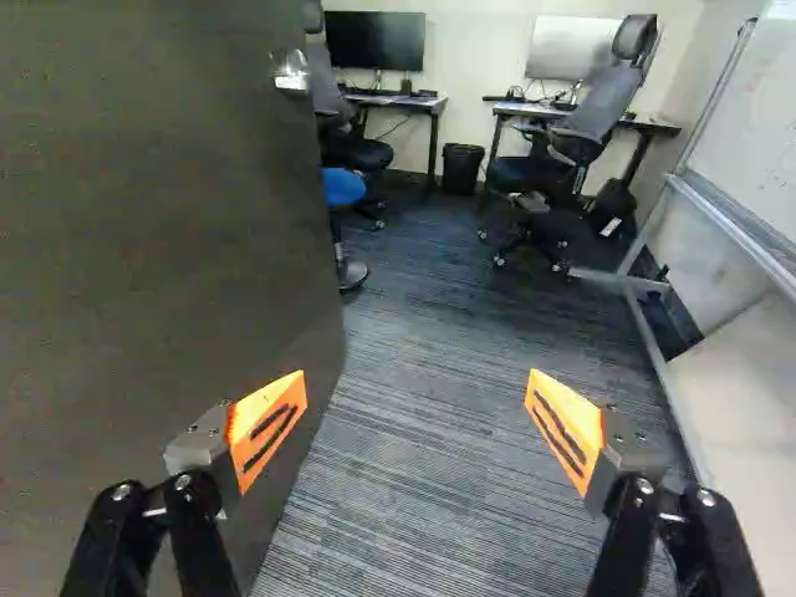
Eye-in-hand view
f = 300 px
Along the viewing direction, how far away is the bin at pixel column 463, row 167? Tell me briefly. Estimated at 2.67 m.
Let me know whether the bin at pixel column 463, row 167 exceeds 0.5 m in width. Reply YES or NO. NO
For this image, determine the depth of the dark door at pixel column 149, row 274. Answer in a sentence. That's 0.37 m.
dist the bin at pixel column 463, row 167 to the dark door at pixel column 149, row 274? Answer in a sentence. They're about 2.75 m apart.
